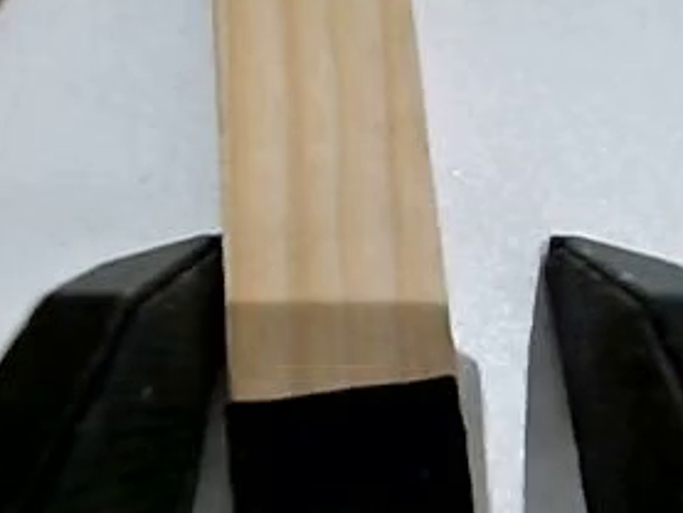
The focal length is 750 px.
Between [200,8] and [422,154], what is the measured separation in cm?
4.3

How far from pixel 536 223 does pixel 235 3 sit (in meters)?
0.050

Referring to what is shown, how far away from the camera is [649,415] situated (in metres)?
0.067

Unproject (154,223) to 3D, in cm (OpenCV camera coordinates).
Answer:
(-2.5, -0.5, 10.3)

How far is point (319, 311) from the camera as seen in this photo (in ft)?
0.289

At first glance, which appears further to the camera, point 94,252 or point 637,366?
point 94,252

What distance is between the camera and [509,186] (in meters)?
0.100

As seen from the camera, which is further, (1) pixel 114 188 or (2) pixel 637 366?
(1) pixel 114 188

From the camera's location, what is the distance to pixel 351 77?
0.310 feet

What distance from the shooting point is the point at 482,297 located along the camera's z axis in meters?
0.097

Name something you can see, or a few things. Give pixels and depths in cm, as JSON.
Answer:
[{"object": "loose crossbar", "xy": [314, 18], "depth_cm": 9.7}]

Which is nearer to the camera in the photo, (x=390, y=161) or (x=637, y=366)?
(x=637, y=366)

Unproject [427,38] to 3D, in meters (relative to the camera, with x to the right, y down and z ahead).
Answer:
(0.012, -0.032, 0.105)

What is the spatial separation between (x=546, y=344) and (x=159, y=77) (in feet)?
0.215

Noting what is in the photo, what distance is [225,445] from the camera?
0.089m

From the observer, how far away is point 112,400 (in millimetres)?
71

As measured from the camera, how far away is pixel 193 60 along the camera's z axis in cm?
10.8
